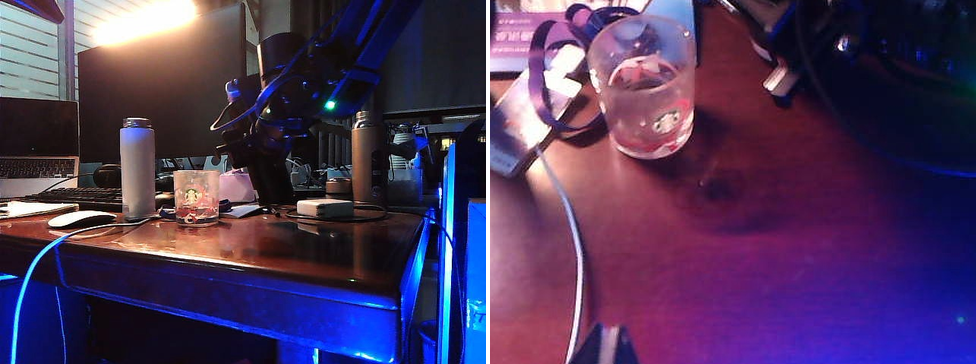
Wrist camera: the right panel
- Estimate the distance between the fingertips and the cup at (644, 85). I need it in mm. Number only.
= 285
